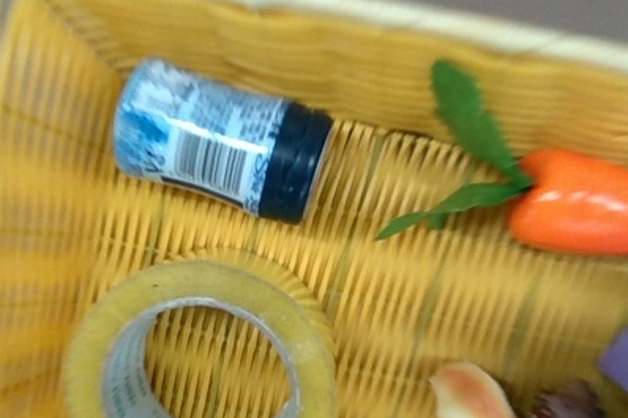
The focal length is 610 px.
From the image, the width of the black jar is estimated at 43 mm.
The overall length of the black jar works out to 78 mm.
